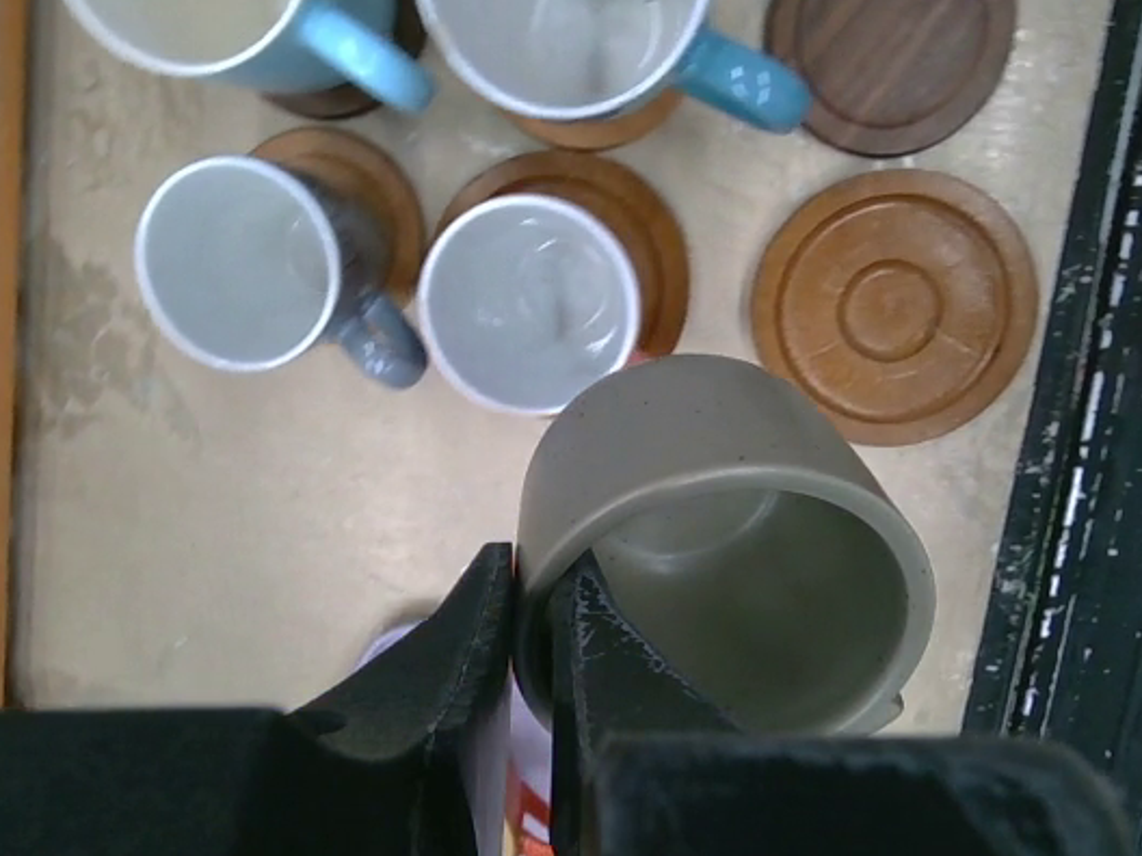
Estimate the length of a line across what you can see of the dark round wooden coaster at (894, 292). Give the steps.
True size ≈ 10.8 cm
Edge pixels: (798, 212), (1002, 389)
Size in pixels = √((1002 − 798)² + (389 − 212)²) = 270 px
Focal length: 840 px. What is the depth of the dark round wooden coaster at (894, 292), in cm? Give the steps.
Distance = focal length × true size / size in pixels = 840 × 10.8 / 270 = 33.6 cm
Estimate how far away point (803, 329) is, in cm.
33.8
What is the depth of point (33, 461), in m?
0.404
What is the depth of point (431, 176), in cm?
35.0
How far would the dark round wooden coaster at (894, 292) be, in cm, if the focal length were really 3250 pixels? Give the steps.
Distance = focal length × true size / size in pixels = 3250 × 10.8 / 270 = 130.0 cm
